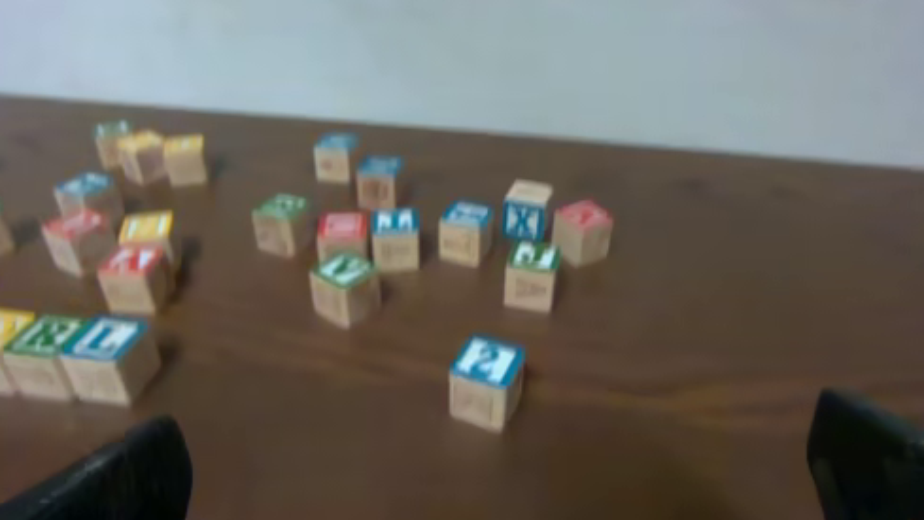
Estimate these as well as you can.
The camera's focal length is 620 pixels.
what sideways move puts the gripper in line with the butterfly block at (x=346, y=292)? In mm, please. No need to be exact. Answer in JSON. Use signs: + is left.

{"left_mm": 79}

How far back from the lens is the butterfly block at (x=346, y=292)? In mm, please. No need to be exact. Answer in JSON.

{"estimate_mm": 353}

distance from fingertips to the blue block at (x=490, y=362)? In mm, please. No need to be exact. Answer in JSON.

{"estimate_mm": 209}

